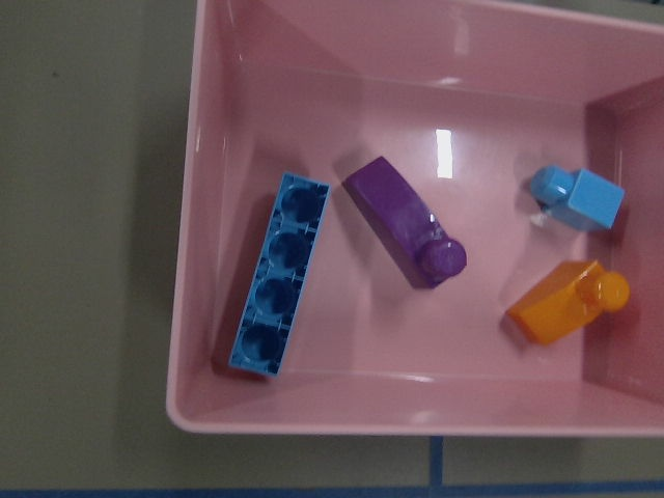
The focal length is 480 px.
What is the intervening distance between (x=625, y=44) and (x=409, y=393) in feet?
0.844

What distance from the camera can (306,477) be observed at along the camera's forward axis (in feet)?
1.118

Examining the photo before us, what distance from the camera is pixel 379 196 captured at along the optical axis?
322mm

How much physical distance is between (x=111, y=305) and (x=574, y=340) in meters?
0.341

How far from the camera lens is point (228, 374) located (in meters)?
0.325

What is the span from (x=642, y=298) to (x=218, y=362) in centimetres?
30.8

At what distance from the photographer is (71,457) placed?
0.319m

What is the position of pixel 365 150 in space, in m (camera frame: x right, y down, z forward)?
(0.024, -0.074, 0.355)

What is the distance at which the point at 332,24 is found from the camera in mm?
295

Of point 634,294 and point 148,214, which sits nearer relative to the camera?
point 148,214

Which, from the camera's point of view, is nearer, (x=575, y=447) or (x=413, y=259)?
(x=413, y=259)

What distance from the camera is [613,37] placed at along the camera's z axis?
29.2 centimetres

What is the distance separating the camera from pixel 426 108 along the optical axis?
364 mm

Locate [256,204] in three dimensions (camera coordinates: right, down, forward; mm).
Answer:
(-54, -33, 341)

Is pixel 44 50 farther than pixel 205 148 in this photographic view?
Yes

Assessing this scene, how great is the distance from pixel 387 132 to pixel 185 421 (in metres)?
0.240

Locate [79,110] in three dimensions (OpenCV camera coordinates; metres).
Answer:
(-0.172, -0.096, 0.328)

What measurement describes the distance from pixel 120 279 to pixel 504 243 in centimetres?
27.8

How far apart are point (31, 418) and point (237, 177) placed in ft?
0.687

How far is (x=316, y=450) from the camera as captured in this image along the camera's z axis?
13.48 inches

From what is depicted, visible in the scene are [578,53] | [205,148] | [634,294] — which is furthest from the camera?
[634,294]

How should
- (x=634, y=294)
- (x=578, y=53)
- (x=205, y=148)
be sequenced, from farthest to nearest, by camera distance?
(x=634, y=294), (x=578, y=53), (x=205, y=148)

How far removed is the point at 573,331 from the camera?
13.35 inches
